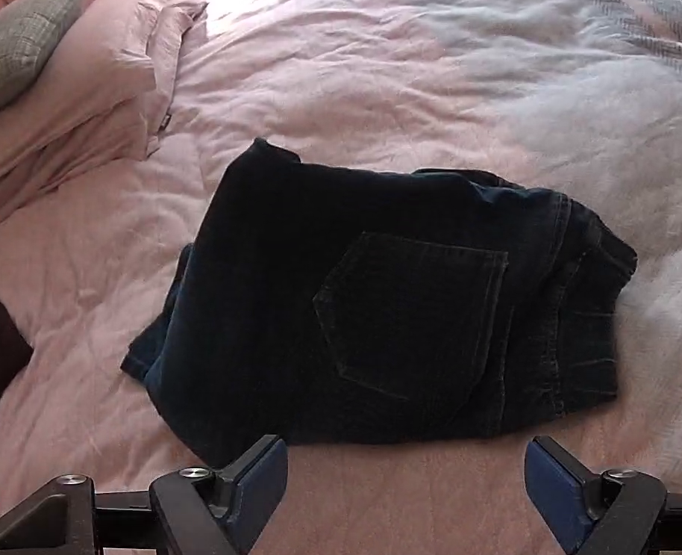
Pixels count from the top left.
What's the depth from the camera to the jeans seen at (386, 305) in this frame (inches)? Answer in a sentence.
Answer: In this image, the depth of the jeans seen at (386, 305) is roughly 15.6 in.
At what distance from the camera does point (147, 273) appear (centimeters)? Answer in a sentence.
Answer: The z-distance from the camera to point (147, 273) is 66.2 cm.
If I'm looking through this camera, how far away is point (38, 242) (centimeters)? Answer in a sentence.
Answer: Point (38, 242) lies at roughly 79.9 cm from the camera.
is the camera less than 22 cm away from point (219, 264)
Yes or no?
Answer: No
